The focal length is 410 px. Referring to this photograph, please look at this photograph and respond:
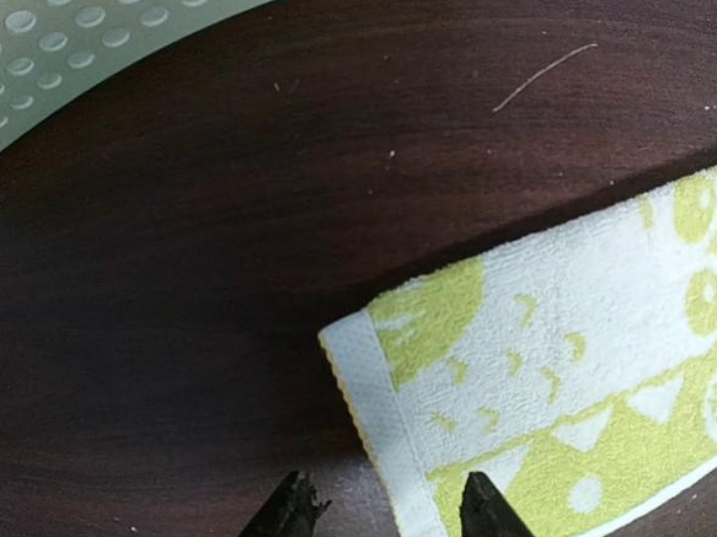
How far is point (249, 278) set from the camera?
0.128m

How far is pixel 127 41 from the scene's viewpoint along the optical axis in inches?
4.37

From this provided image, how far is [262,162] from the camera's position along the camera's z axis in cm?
12.8

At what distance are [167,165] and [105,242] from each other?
3.7cm

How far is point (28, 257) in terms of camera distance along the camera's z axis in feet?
0.434

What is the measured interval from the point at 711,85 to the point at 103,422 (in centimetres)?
28.4

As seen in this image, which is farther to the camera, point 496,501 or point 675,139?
point 675,139

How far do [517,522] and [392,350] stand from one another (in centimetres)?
6.3

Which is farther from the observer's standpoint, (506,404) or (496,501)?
(506,404)

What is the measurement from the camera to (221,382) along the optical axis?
0.422 feet

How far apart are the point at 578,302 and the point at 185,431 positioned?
140 millimetres

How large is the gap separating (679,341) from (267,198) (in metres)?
0.154

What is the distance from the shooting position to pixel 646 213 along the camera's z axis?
0.113 m

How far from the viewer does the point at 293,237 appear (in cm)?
12.7

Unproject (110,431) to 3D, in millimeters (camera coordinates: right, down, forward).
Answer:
(-96, 62, 131)

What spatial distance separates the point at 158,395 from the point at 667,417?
0.609 ft

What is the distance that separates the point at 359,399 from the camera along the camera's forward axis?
11.9cm

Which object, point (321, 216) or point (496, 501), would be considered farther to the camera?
point (321, 216)

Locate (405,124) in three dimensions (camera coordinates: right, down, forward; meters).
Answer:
(0.015, -0.046, 0.126)

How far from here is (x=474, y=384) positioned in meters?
0.120

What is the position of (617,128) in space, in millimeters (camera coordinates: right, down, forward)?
(92, -51, 122)
